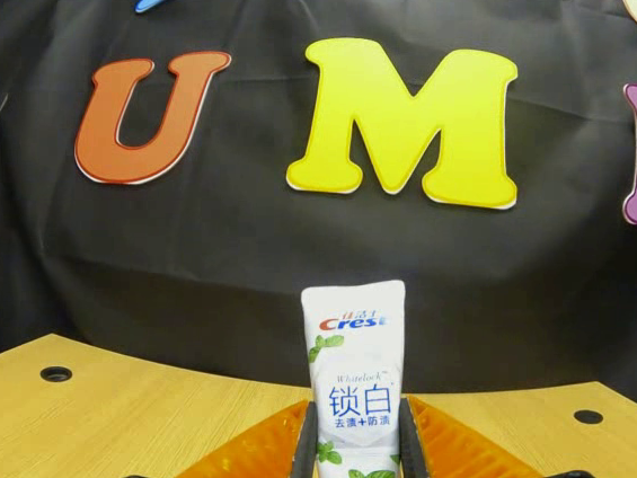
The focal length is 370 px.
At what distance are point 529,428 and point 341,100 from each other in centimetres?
59.8

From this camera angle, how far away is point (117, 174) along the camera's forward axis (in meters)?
0.529

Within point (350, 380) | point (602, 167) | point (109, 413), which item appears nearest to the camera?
point (350, 380)

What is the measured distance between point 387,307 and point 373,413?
0.152 feet

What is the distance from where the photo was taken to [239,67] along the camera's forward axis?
53.3 centimetres

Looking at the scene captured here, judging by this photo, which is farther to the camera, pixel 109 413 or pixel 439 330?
pixel 439 330

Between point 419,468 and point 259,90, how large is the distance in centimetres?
57.7

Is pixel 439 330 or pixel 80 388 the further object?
pixel 439 330

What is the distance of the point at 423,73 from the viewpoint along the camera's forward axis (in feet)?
1.627

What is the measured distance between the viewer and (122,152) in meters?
0.531

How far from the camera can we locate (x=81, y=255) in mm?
525

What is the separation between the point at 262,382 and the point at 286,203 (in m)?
0.312

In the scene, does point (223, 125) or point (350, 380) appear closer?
point (350, 380)

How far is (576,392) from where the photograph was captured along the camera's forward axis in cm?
44.4

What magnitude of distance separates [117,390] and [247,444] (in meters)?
0.415

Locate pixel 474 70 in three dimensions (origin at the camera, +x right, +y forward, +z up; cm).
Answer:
(24.2, 48.6, 31.5)

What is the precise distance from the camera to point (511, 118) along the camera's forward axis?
480 millimetres

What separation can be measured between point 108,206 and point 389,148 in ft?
1.509

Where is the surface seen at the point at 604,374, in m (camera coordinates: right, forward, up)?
(0.520, 0.462, -0.283)

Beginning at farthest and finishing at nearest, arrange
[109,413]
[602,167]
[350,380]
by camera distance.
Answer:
[602,167], [109,413], [350,380]

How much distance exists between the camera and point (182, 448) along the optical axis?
30.1 cm

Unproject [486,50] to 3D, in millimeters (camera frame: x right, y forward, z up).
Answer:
(270, 483, 369)

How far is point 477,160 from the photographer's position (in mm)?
487
